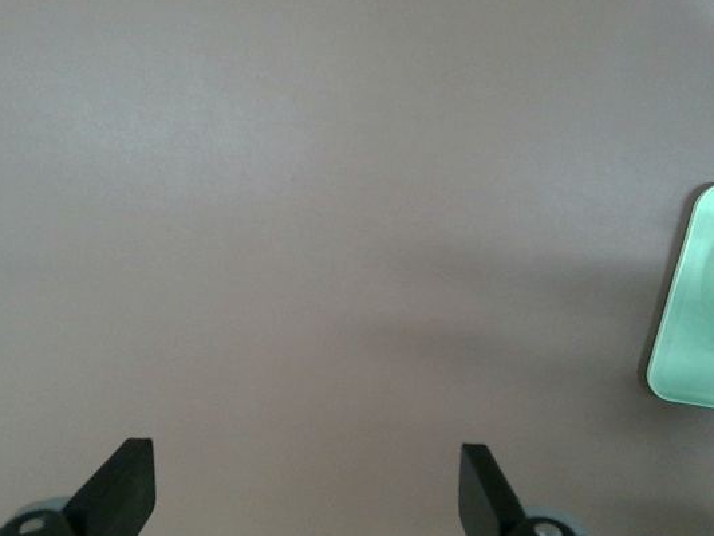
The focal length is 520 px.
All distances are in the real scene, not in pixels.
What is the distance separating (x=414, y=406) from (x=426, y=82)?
0.377 metres

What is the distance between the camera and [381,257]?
60.4 centimetres

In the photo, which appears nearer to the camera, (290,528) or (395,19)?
(395,19)

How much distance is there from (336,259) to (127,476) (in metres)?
0.477

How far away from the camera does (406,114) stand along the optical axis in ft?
1.917

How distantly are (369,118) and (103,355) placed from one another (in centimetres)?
41.6

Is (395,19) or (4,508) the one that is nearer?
(395,19)

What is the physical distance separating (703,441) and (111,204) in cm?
77.3

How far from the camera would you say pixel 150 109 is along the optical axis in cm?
57.0

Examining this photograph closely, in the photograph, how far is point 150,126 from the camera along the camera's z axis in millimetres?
572

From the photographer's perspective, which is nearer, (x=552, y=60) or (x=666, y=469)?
(x=552, y=60)

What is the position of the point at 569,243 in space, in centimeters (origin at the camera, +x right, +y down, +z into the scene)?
(24.8, -2.9, 61.3)

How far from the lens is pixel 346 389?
2.043ft

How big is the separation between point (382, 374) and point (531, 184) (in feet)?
0.922

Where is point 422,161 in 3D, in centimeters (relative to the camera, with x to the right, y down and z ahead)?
(7.4, -12.0, 59.2)

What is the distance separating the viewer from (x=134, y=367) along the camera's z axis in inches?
23.91

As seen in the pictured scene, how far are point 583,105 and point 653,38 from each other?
10.3cm

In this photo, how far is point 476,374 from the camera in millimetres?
628

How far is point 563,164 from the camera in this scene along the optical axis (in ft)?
1.970

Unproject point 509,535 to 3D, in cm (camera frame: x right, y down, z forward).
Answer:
(3.2, 5.6, 10.8)

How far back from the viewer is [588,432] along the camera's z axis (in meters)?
0.645
